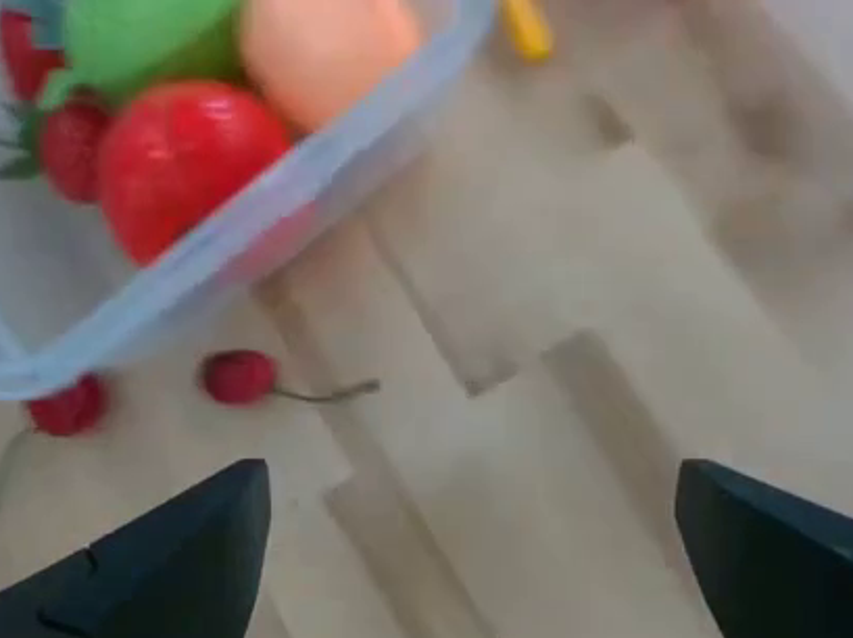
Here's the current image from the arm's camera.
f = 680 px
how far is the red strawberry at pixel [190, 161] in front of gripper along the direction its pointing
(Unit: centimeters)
9.6 centimeters

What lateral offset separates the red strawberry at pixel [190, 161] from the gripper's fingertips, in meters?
0.076 meters left

